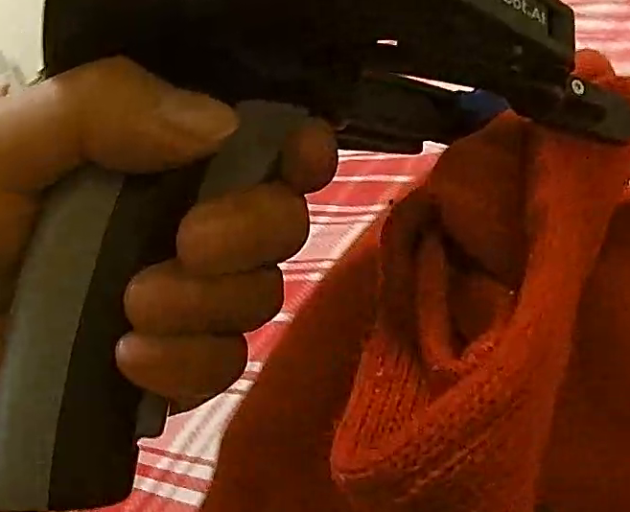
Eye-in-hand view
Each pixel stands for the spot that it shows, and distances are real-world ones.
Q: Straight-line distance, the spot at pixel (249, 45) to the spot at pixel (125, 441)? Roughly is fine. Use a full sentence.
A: The actual distance between the spot at pixel (249, 45) and the spot at pixel (125, 441) is close to 3 inches.
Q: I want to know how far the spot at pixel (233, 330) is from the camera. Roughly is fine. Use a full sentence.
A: The estimated depth of the spot at pixel (233, 330) from the camera is 5 inches.
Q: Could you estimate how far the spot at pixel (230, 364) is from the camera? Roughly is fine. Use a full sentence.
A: From the viewpoint of this photo, the spot at pixel (230, 364) is 5 inches away.
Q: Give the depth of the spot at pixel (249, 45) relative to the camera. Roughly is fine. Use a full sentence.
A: The depth at the spot at pixel (249, 45) is 5 inches.
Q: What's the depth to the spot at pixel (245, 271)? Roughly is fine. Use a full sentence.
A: From where the picture was taken, the spot at pixel (245, 271) is about 5 inches away.
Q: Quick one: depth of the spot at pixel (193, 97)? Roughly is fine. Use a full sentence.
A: The distance from the camera to the spot at pixel (193, 97) is 5 inches.
